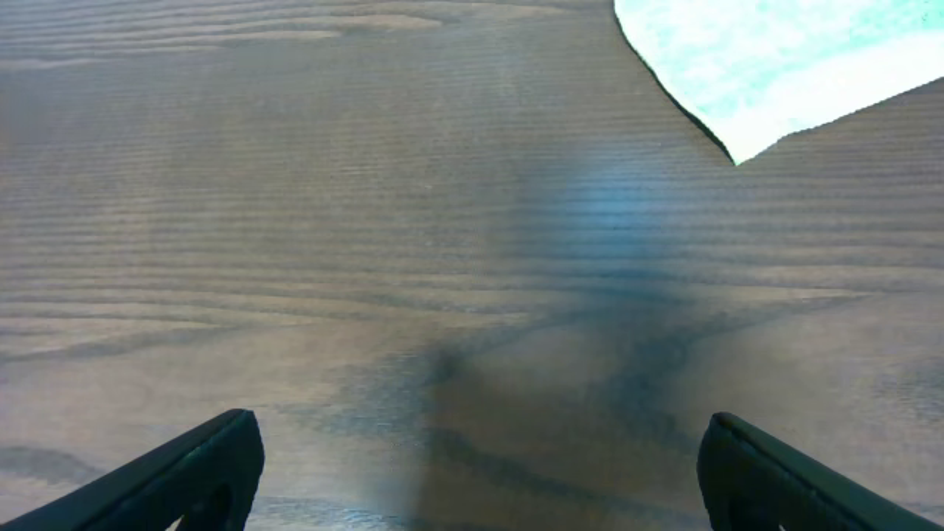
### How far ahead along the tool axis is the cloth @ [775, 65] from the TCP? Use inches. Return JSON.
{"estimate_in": 7.3}

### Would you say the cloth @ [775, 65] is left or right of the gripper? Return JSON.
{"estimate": "right"}

